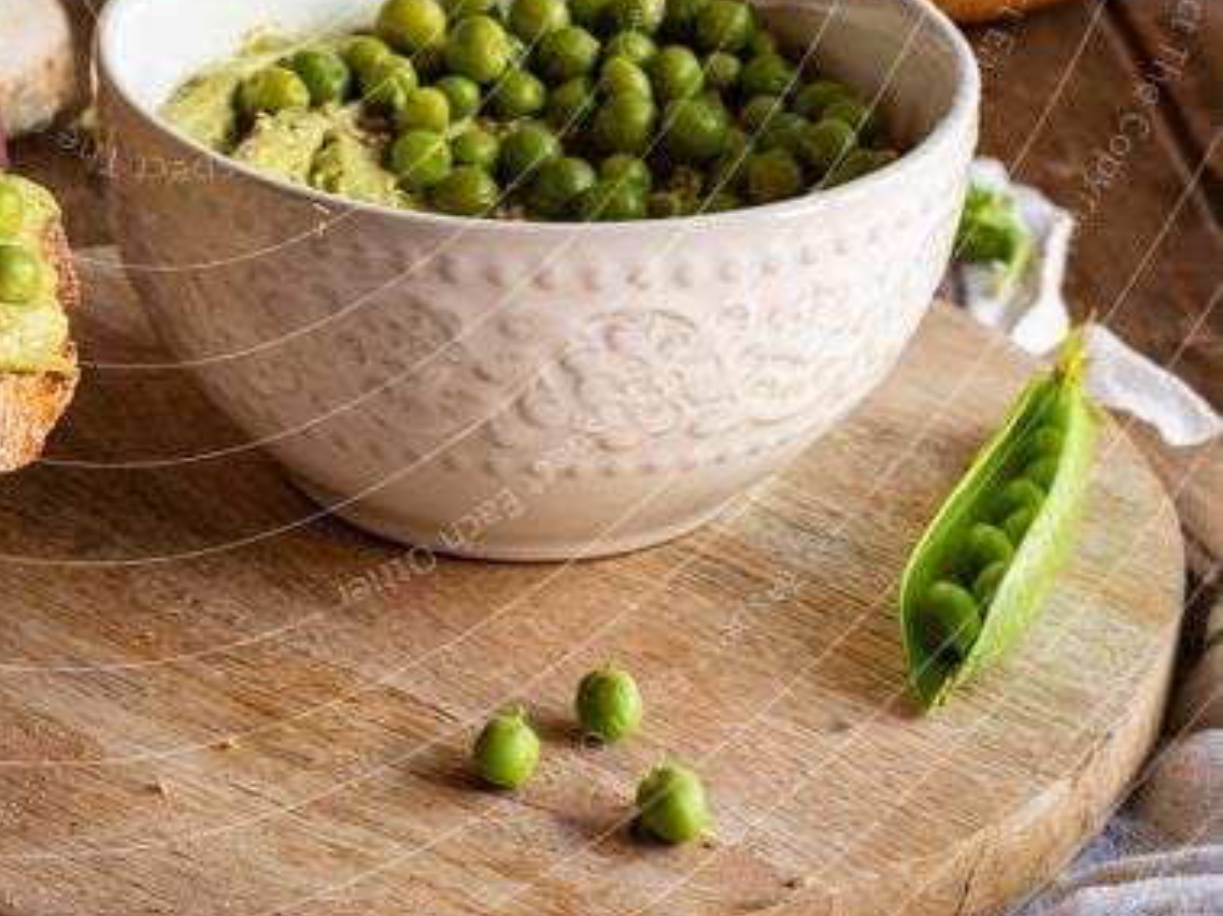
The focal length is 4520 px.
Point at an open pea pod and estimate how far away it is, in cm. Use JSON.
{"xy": [1001, 533], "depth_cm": 68.0}
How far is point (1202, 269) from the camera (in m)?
0.815
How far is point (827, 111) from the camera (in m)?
0.727
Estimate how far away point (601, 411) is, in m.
0.661
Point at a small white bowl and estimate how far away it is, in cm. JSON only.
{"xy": [524, 311], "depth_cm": 65.0}
